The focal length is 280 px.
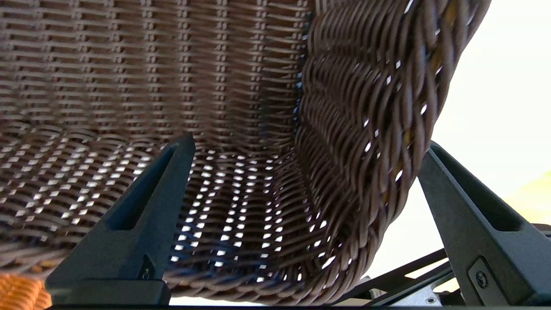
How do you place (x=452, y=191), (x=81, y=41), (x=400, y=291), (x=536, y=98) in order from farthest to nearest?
(x=400, y=291) > (x=536, y=98) > (x=81, y=41) > (x=452, y=191)

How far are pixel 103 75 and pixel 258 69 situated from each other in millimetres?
100

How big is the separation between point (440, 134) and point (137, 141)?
0.723 feet

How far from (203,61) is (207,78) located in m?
0.010

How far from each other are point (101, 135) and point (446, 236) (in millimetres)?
206

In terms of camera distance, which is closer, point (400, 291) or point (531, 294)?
point (531, 294)

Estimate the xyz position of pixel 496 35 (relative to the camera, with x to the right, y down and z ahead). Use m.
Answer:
(0.143, -0.079, 0.178)

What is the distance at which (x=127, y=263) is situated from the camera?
0.068 m

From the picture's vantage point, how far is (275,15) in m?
0.165

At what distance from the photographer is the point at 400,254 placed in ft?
0.828

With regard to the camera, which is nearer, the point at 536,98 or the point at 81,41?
the point at 81,41

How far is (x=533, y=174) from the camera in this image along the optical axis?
0.218m

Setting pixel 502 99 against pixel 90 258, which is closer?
pixel 90 258

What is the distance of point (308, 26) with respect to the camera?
0.551 ft

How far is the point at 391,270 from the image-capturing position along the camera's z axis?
259 millimetres

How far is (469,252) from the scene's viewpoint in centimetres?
8.4

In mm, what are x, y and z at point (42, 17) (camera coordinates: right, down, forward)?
(-139, -83, 165)

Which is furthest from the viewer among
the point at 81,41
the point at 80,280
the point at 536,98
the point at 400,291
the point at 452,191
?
the point at 400,291

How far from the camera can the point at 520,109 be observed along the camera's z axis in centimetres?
19.9

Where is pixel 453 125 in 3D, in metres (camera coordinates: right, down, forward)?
(0.132, -0.023, 0.205)

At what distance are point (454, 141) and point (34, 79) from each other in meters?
0.295

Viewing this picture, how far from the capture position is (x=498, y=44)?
7.13 inches

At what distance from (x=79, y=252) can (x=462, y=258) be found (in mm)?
111
